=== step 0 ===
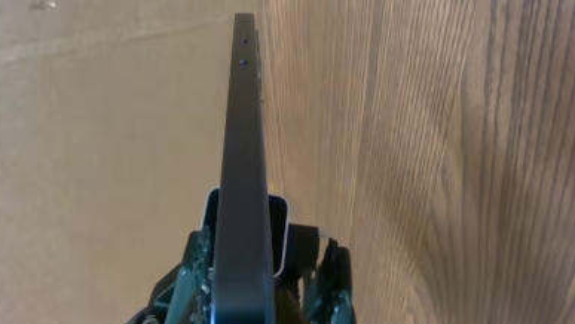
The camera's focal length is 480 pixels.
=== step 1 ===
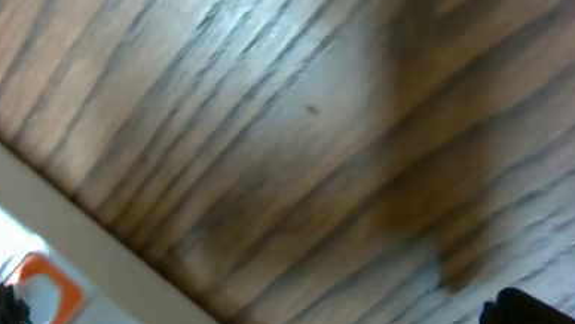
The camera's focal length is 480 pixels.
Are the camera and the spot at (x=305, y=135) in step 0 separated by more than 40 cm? Yep
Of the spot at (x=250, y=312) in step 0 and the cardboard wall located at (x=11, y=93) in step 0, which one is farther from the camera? The cardboard wall located at (x=11, y=93) in step 0 lies farther out.
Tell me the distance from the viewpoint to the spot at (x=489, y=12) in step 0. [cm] It's 34 cm away.
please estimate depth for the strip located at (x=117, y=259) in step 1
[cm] It's about 11 cm away.
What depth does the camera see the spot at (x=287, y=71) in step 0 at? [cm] About 54 cm from the camera.
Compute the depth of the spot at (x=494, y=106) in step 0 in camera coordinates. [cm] About 36 cm.
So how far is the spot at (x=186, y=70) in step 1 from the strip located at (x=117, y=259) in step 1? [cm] Looks like 5 cm.
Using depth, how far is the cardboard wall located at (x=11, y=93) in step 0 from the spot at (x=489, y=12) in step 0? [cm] roughly 40 cm
